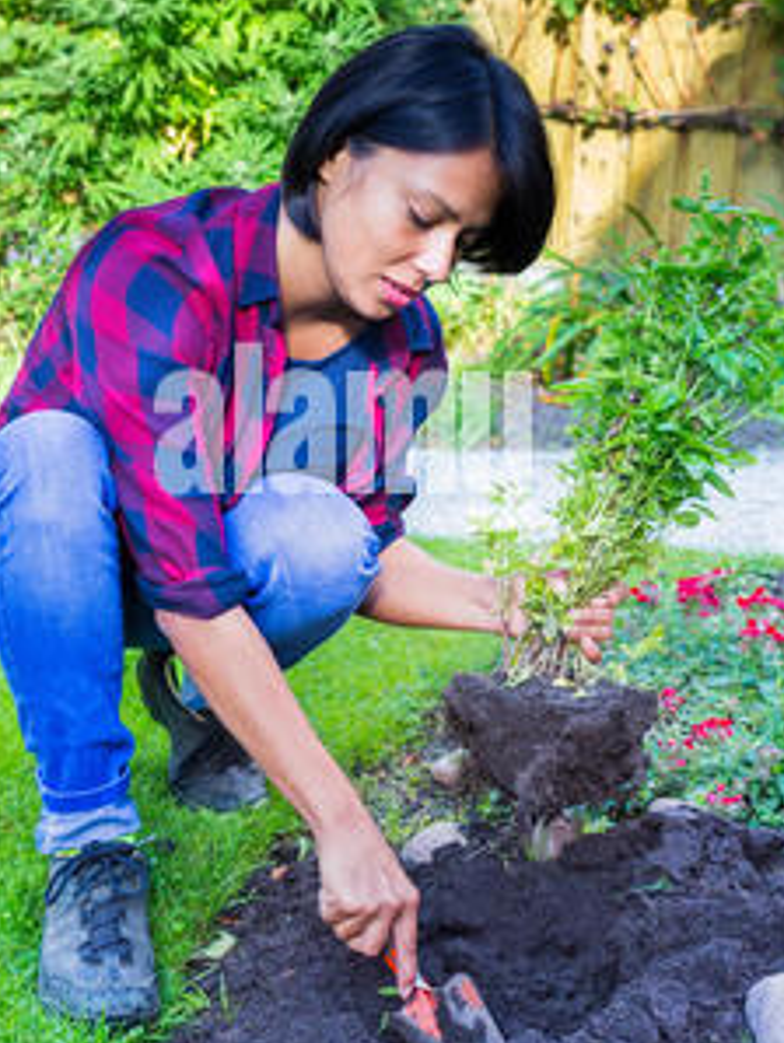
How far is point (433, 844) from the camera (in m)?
2.309
